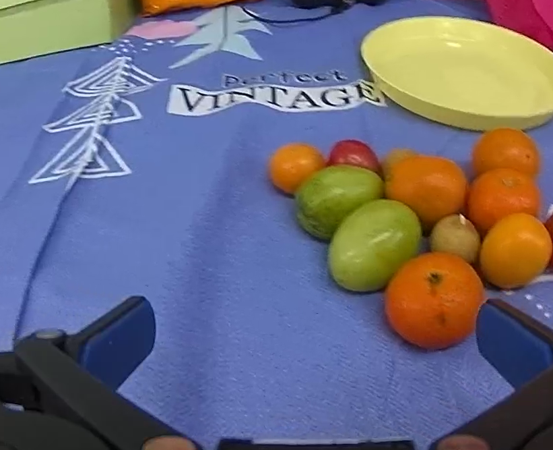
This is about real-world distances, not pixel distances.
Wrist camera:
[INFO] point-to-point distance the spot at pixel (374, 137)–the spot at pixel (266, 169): 8.0 cm.
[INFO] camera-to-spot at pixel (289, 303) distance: 23.1 cm.
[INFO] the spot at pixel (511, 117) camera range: 31.1 cm.
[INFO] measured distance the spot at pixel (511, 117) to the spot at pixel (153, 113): 26.2 cm.
